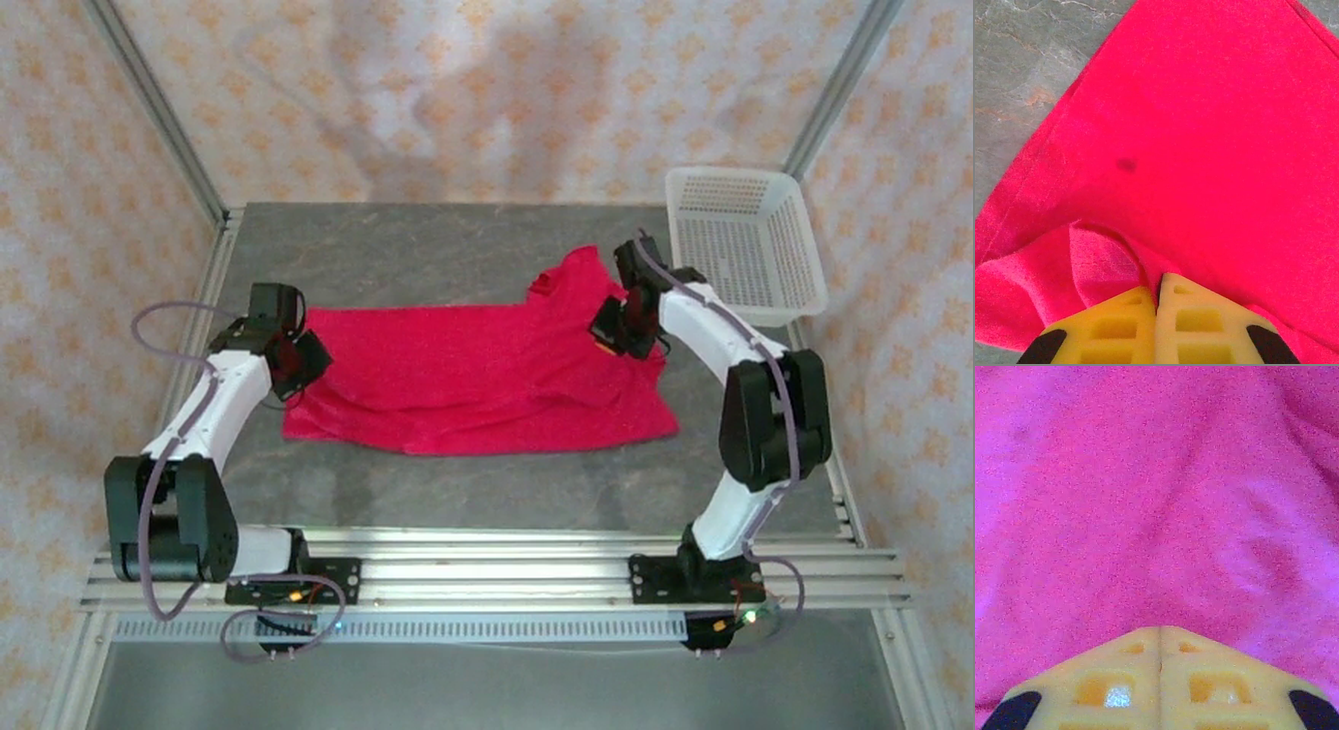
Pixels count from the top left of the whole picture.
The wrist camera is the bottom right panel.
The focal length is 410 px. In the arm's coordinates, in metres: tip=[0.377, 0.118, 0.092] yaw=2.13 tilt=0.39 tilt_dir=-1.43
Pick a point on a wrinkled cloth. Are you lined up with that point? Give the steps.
Wrinkled cloth: at (1137, 456)
Going straight down, the gripper lands at: (1222, 542)
Offset right in the picture: about -0.036 m
Offset up in the picture: about 0.029 m
Picture right, in the arm's axes = (cos(yaw), sin(yaw)) = (cos(2.13), sin(2.13)) = (-0.531, 0.848)
Picture up, in the arm's axes = (-sin(yaw), cos(yaw)) = (-0.848, -0.531)
Move = offset right * picture right + offset up * picture up = -0.036 * (-0.531, 0.848) + 0.029 * (-0.848, -0.531) = (-0.005, -0.046) m
New position = tip + move = (0.377, 0.118) + (-0.005, -0.046) = (0.372, 0.072) m
Length of the move = sqrt((-0.005)^2 + (-0.046)^2) = 0.046 m
Lined up (within 0.02 m)? 0.046 >= 0.02, so no
